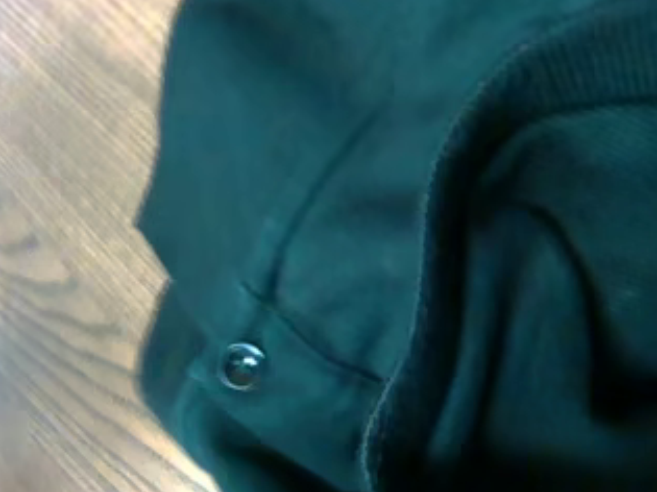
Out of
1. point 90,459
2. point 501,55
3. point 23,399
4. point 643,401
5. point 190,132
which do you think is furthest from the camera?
point 23,399

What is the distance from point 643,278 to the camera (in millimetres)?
130

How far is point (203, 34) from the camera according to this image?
0.218 m

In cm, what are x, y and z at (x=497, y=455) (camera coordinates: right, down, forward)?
(3.4, 4.2, 13.2)

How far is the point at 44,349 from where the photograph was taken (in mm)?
303

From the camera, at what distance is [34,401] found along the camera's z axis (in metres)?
0.314

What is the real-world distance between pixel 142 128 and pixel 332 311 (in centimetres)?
11.3

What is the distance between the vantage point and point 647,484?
123mm

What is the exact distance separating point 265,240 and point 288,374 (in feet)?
0.128

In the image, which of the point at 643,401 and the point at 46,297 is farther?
the point at 46,297

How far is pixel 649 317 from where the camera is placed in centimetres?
12.9

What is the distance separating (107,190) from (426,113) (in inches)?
5.64

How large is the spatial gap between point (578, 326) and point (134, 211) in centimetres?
17.3

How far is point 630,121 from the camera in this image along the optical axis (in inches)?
5.19

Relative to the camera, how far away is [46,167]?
286 millimetres

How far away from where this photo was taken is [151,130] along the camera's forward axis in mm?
244

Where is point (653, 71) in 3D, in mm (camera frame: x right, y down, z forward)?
(64, -34, 129)

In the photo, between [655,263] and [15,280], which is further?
[15,280]

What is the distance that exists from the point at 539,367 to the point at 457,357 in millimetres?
17

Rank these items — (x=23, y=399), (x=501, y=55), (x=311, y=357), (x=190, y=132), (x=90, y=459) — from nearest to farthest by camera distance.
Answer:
(x=501, y=55) < (x=311, y=357) < (x=190, y=132) < (x=90, y=459) < (x=23, y=399)

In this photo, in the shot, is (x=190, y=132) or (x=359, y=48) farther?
(x=190, y=132)

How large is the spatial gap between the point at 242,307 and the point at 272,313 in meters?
0.011

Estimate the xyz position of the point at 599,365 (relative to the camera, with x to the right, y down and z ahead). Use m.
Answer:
(0.056, 0.025, 0.133)
